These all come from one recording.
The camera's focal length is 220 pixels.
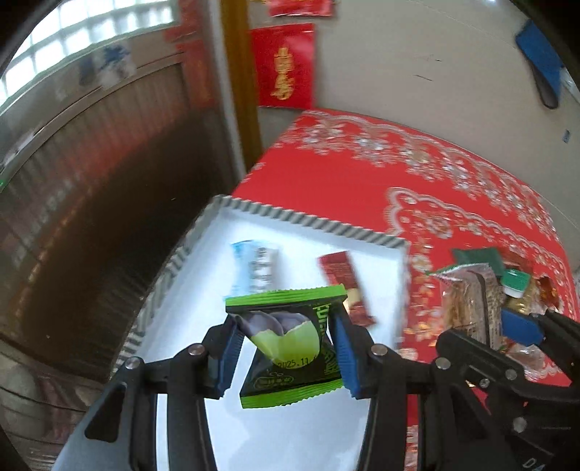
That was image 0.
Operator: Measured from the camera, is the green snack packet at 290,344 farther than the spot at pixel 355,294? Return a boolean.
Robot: False
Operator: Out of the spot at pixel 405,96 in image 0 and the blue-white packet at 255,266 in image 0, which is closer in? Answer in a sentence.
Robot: Looking at the spot at pixel 405,96 in image 0 and the blue-white packet at 255,266 in image 0, what sits nearer the lens is the blue-white packet at 255,266 in image 0.
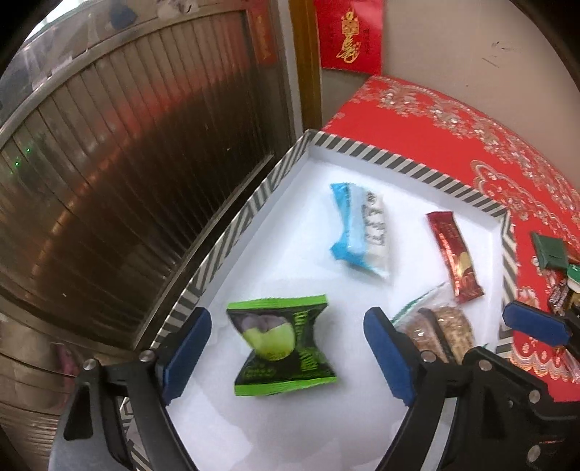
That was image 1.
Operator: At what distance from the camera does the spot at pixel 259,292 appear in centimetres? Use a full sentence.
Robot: The distance from the camera to the spot at pixel 259,292 comes out to 16 cm.
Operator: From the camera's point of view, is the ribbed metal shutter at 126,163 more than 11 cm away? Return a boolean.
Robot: True
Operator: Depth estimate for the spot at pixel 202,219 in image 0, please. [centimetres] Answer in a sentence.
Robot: The spot at pixel 202,219 in image 0 appears at a camera distance of 24 cm.
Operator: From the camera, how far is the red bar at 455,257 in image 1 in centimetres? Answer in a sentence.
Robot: Measured from the camera, the red bar at 455,257 in image 1 is 14 cm away.
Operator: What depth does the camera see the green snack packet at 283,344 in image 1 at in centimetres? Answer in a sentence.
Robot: The distance from the camera to the green snack packet at 283,344 in image 1 is 11 cm.
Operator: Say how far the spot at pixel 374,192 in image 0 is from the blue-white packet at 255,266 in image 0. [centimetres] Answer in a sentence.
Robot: The distance of the spot at pixel 374,192 in image 0 from the blue-white packet at 255,266 in image 0 is about 21 cm.
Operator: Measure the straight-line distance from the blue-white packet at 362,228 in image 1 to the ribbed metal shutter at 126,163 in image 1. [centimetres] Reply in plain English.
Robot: Straight-line distance, the blue-white packet at 362,228 in image 1 to the ribbed metal shutter at 126,163 in image 1: 32 cm.
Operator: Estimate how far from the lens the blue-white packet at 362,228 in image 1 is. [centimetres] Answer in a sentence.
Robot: The z-distance from the camera to the blue-white packet at 362,228 in image 1 is 15 cm.
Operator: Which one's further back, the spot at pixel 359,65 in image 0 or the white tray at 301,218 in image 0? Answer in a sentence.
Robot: Between the spot at pixel 359,65 in image 0 and the white tray at 301,218 in image 0, the one lying at greater depth is the spot at pixel 359,65 in image 0.
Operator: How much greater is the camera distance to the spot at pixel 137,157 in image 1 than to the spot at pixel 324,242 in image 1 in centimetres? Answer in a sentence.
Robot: The depth of the spot at pixel 137,157 in image 1 exceeds that of the spot at pixel 324,242 in image 1 by 8 cm.
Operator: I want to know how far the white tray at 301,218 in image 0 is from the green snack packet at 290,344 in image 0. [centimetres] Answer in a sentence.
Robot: The white tray at 301,218 in image 0 and the green snack packet at 290,344 in image 0 sit about 17 cm from each other.
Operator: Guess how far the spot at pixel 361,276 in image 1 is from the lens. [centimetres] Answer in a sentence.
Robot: The spot at pixel 361,276 in image 1 has a depth from the camera of 16 cm.
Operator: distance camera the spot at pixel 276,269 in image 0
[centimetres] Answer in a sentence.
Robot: The spot at pixel 276,269 in image 0 is at a depth of 23 cm.
